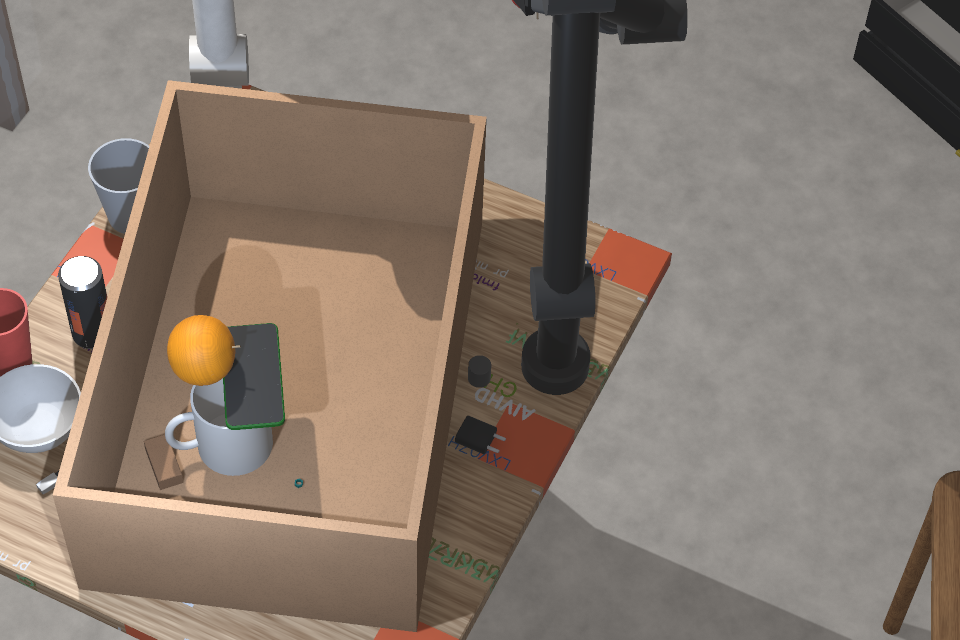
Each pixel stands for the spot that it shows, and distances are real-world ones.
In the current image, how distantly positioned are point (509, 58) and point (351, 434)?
167.8 cm

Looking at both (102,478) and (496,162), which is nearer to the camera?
(102,478)

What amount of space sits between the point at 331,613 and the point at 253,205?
2.032ft

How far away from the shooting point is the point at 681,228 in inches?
155.71

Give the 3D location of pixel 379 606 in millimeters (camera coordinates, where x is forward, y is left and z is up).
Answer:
(2459, 115, -327)

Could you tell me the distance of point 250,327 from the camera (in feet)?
8.509

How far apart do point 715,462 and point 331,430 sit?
3.879 feet

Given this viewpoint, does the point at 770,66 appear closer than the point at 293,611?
No

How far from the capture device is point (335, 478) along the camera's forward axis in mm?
2612

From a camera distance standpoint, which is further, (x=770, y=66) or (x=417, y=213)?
(x=770, y=66)

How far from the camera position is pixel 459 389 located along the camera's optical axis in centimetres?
269.2

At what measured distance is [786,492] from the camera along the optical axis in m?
3.642

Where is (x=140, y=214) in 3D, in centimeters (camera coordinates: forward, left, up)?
(256.0, 40.4, 12.5)

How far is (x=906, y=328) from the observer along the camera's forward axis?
3840 millimetres

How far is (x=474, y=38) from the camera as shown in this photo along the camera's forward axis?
4.207m

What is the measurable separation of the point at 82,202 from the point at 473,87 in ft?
2.543

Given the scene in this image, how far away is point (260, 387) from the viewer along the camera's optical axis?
8.351ft

